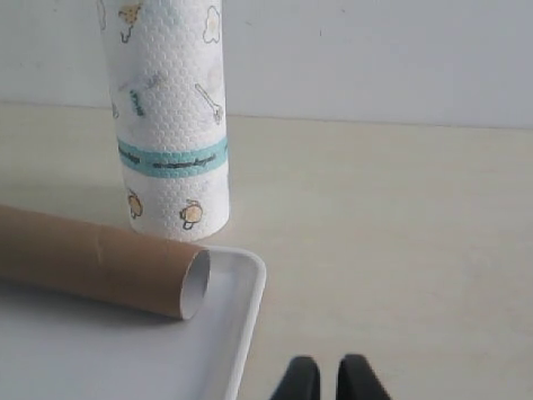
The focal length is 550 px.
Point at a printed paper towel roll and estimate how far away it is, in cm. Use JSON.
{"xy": [161, 44], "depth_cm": 36.3}
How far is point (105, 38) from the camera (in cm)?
37.6
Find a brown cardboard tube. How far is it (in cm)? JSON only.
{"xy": [114, 265], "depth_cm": 35.5}
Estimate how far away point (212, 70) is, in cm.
39.3
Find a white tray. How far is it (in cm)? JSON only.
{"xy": [99, 393], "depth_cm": 32.2}
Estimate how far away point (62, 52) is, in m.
0.633
